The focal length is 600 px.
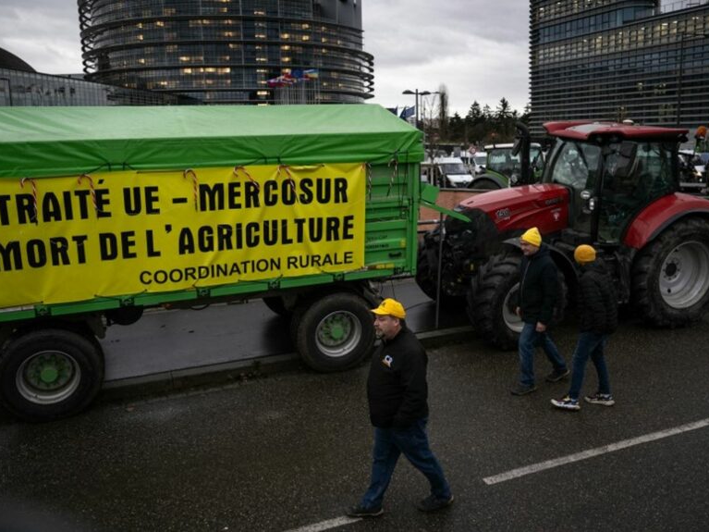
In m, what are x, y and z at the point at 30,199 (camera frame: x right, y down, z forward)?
(-3.11, -0.64, 5.93)

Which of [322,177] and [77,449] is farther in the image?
[322,177]

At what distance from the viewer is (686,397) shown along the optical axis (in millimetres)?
6414

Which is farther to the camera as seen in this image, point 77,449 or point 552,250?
point 552,250

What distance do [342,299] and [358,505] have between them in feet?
10.3

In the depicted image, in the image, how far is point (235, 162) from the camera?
6576 mm

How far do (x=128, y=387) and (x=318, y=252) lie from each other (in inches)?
103

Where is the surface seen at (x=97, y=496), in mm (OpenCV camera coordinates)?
(-2057, 1846, 4928)

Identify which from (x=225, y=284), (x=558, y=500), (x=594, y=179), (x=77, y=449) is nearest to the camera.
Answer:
(x=558, y=500)

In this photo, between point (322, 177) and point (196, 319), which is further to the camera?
point (196, 319)

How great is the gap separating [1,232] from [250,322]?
3915 millimetres

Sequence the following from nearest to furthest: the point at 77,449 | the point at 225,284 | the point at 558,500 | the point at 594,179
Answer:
the point at 558,500, the point at 77,449, the point at 225,284, the point at 594,179

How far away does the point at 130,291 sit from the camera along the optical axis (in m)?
6.48

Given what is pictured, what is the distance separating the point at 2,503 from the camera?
488cm

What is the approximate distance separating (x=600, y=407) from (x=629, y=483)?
58.5 inches

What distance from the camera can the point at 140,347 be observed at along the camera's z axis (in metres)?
8.18

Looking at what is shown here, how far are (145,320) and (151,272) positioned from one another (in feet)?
10.2

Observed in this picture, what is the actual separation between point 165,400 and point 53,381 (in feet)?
3.75

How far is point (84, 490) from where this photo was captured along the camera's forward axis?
16.5 feet

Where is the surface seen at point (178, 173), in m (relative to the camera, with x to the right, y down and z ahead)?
(-1.83, -0.97, 6.38)

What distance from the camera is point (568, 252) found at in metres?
8.25

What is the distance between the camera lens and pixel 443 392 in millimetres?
6745

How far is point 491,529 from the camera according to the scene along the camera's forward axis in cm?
431
